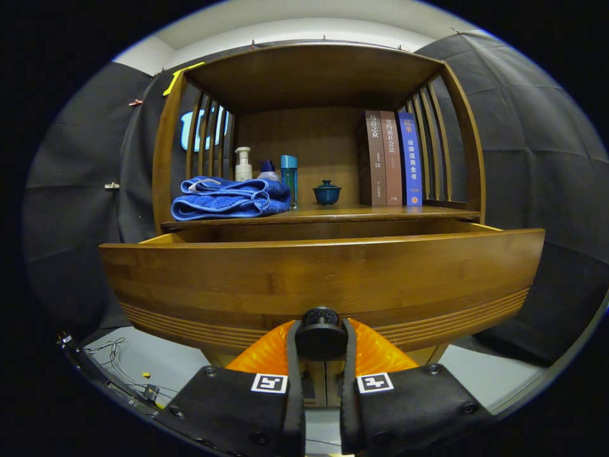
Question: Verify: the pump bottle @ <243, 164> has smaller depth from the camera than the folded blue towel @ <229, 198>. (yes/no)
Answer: no

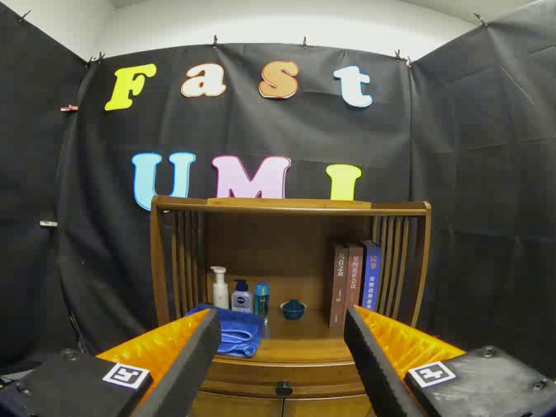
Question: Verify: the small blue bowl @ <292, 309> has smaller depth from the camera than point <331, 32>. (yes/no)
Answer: yes

